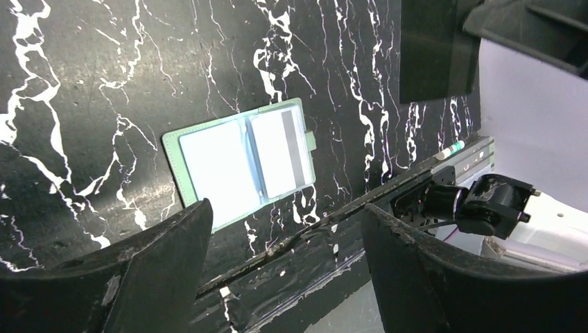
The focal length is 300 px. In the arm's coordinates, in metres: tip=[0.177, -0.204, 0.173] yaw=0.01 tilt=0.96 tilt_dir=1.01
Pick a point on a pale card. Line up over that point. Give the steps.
Pale card: pixel (281, 152)
Going straight down, the gripper lands at: (178, 172)
Offset right in the picture ≈ 0.104 m
Offset up in the picture ≈ 0.015 m
Picture right, in the arm's axes = (cos(yaw), sin(yaw)) = (cos(0.01), sin(0.01)) = (1.000, 0.010)
Picture up, in the arm's axes = (-sin(yaw), cos(yaw)) = (-0.010, 1.000)
Move = offset right * picture right + offset up * picture up = 0.104 * (1.000, 0.010) + 0.015 * (-0.010, 1.000) = (0.104, 0.016) m
Target = tip + move = (0.177, -0.204) + (0.104, 0.016) = (0.281, -0.188) m
Length of the move = sqrt(0.104^2 + 0.016^2) = 0.105 m
Lined up before moving (within 0.02 m)? 0.105 >= 0.02, so no
